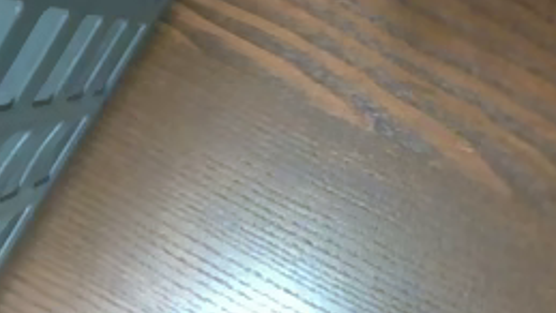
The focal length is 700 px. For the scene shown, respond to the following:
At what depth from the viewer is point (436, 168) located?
0.266m

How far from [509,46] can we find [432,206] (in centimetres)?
6.9

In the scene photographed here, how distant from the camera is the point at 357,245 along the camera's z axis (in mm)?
274

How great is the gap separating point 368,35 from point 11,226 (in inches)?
5.66

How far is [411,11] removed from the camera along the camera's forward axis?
0.264 m

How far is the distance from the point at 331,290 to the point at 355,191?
4.0 centimetres

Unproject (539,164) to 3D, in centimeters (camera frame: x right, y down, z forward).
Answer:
(10.1, 0.3, 25.9)

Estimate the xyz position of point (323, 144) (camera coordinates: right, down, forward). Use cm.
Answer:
(1.8, -0.5, 27.4)

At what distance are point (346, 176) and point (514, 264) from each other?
0.073 m

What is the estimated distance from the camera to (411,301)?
0.272 meters

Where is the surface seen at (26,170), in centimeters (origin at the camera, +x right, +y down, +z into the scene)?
(-7.5, 0.4, 22.0)

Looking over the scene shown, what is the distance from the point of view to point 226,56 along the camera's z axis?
0.914 ft

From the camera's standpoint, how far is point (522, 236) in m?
0.262

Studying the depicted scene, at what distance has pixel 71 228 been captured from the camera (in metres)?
0.296

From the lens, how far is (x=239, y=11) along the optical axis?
27.6 centimetres

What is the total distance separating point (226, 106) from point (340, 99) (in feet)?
0.149

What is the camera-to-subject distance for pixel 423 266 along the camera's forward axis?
0.270 meters
